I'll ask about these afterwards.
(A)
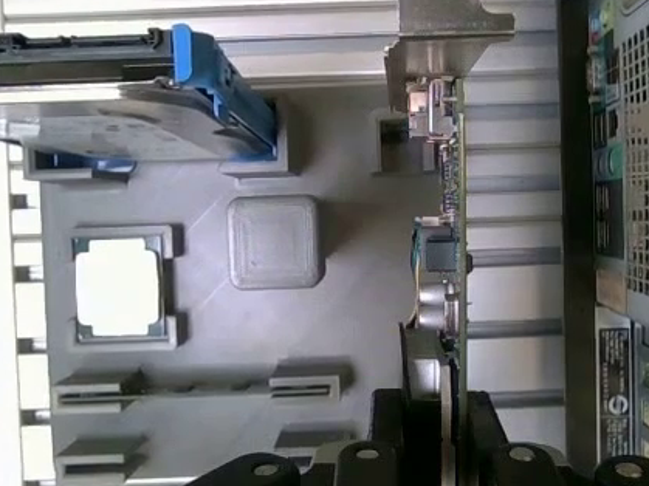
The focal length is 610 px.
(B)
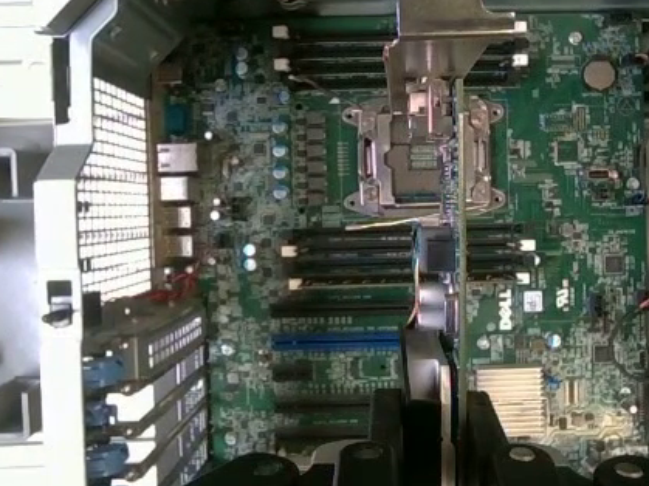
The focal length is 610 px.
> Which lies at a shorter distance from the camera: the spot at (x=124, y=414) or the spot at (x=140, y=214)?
The spot at (x=124, y=414)
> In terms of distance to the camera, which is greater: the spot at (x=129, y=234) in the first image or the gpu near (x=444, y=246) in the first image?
The spot at (x=129, y=234) in the first image
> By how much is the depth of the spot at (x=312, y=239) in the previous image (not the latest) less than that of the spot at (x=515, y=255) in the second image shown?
66 mm
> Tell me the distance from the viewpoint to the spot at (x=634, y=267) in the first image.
253 mm
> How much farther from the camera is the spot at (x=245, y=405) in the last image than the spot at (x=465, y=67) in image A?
255 mm
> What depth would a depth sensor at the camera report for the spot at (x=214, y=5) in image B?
362 mm
